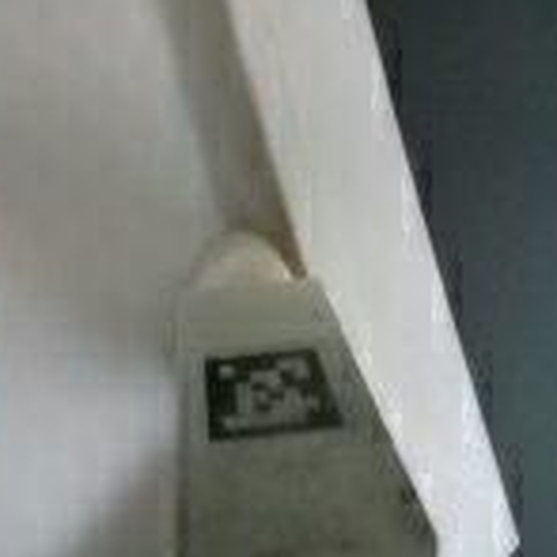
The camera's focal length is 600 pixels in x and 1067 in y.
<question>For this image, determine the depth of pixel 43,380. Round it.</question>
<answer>Pixel 43,380 lies at roughly 6 inches from the camera.</answer>
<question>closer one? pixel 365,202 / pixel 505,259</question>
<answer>Out of pixel 365,202 and pixel 505,259, closest to the camera is pixel 365,202.</answer>
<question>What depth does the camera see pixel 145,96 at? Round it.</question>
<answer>The photo places pixel 145,96 at a depth of 6 inches.</answer>
